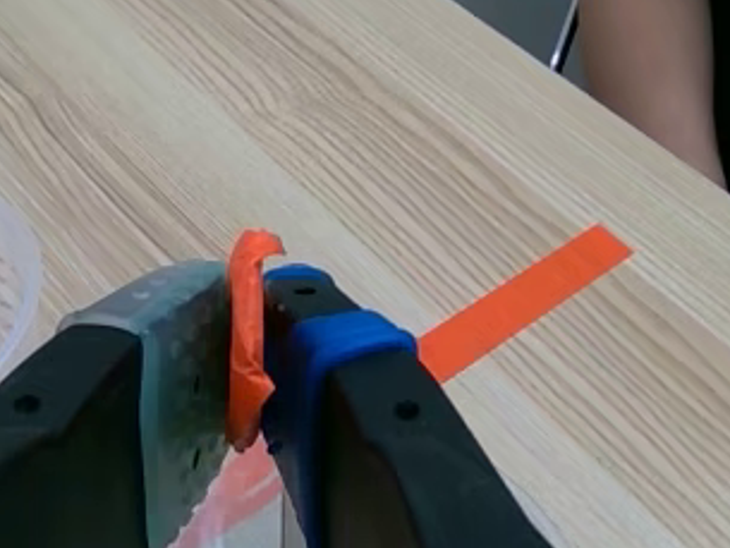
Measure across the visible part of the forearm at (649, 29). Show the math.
Physical span ≈ 8.3 cm
Edges: (579, 34), (710, 25)
Apparent span = √((710 - 579)² + (34 - 25)²) = 131 px
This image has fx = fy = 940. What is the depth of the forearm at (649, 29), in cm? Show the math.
Distance from the camera = focal length × physical span / apparent span = 940 × 8.3 / 131 = 59.6 cm
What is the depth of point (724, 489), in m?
0.319
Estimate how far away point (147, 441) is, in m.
0.105
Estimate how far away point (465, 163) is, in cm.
41.6
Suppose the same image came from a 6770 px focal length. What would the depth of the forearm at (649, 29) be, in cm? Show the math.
Distance from the camera = focal length × physical span / apparent span = 6770 × 8.3 / 131 = 428.9 cm
